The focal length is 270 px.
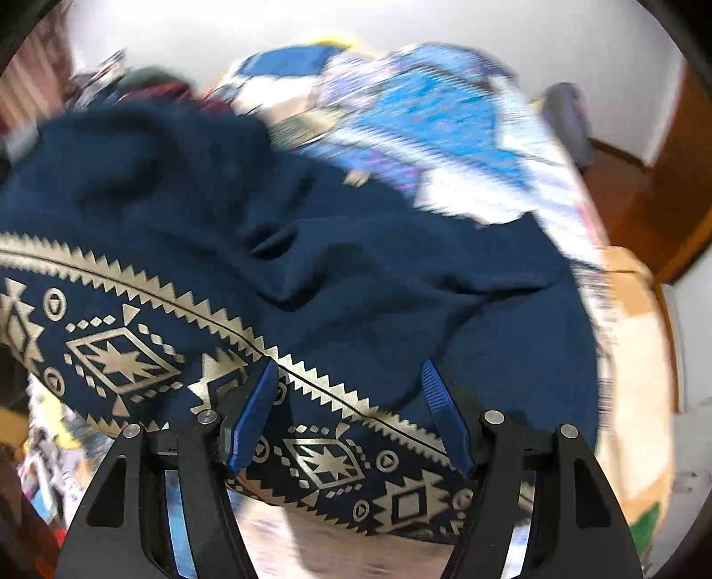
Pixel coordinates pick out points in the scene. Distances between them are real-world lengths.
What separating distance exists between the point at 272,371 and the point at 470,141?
0.366 metres

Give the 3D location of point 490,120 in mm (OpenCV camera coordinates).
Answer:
(232, -284, 337)

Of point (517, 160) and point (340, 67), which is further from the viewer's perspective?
point (340, 67)

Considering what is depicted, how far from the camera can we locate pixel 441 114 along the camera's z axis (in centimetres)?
34.6

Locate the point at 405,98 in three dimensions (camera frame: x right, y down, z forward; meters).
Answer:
(0.093, -0.316, 0.353)

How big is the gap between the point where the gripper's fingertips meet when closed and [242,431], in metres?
0.067

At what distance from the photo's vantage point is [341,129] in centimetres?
27.9

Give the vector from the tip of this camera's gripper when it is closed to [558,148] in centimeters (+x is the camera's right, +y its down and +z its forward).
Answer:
(36.1, -28.8, 18.7)

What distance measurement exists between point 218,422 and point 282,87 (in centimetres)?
59.3

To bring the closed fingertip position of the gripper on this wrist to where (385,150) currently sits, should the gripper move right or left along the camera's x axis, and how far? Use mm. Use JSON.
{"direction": "right", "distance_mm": 40}

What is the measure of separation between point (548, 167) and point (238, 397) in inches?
17.60

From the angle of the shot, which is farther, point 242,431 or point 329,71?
point 329,71

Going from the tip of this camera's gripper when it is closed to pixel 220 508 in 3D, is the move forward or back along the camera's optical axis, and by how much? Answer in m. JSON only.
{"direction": "back", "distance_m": 0.087}

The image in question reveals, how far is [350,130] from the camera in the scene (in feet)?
0.918

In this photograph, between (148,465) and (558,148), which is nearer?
(148,465)

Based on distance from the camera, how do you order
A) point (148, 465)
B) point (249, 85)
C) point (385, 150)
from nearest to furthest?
point (148, 465) < point (385, 150) < point (249, 85)

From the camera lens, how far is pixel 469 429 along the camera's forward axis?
69mm

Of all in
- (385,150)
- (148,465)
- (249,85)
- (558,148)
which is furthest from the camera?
(249,85)

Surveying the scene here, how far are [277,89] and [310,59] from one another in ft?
0.434

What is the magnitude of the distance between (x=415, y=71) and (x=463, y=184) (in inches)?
11.59

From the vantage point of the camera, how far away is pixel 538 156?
1.001 ft

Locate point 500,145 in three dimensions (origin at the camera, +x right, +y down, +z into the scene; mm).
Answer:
(226, -220, 317)

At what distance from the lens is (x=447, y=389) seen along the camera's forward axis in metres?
0.087

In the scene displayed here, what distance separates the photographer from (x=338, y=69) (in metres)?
0.448

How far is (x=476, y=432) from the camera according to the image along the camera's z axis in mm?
68

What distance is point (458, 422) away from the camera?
2.89 inches

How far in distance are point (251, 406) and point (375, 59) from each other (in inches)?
26.92
